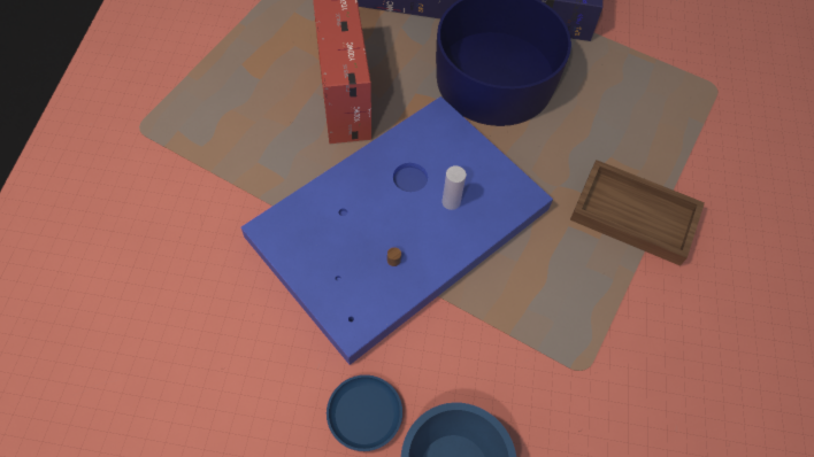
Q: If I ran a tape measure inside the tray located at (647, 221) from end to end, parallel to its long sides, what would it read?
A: 80mm.
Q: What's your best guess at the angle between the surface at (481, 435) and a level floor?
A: 70 deg.
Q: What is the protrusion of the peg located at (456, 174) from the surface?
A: 39mm.
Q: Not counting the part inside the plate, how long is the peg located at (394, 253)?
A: 11mm.
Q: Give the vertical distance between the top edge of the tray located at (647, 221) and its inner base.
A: 9mm.
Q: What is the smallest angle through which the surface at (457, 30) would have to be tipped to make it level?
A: 86 deg.
